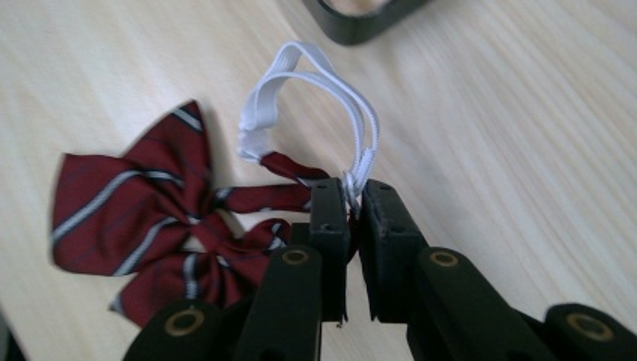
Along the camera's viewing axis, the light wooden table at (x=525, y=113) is 17 centimeters out.
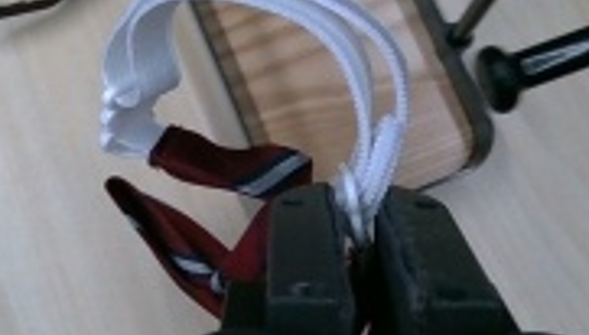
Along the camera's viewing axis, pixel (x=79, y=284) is 31 centimeters out.
